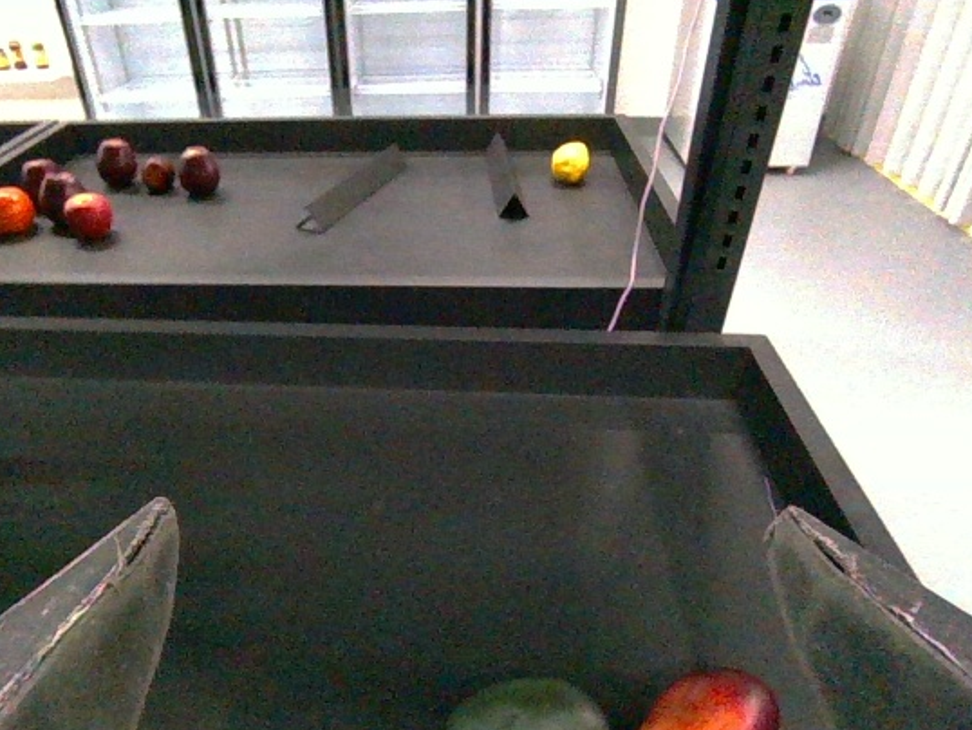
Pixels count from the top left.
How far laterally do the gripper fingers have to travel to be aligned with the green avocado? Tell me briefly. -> Looks like 6.7 cm to the right.
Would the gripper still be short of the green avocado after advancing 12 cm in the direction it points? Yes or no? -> Yes.
